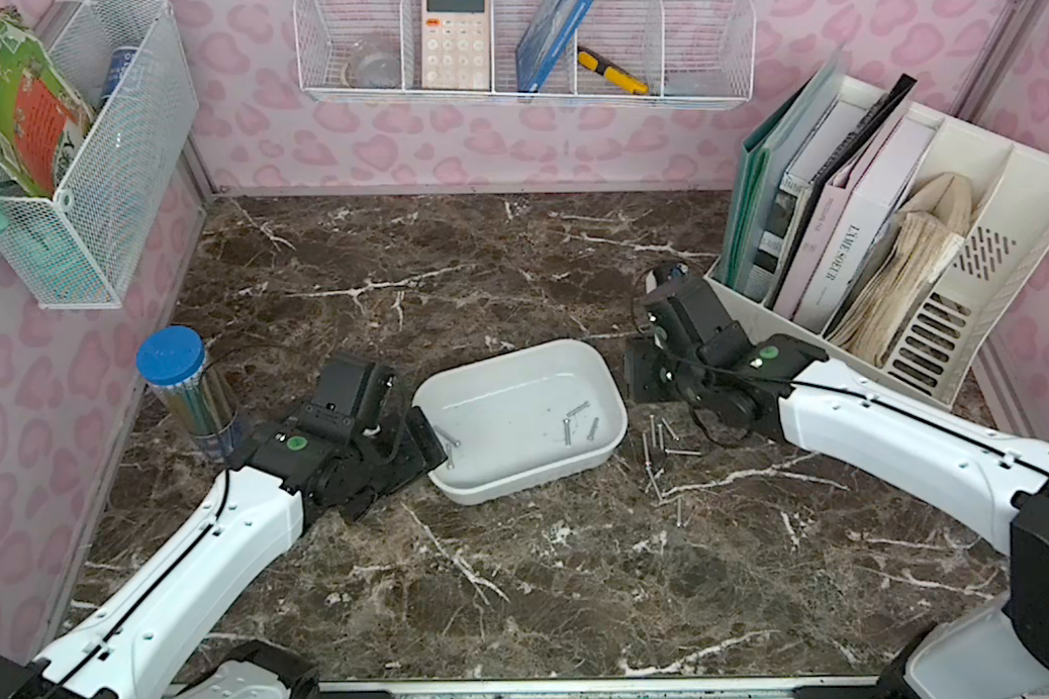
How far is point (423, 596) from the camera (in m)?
0.836
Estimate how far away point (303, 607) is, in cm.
83.1
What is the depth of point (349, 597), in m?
0.836
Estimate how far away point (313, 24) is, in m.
1.019
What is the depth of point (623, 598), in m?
0.834
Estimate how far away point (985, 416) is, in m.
0.972
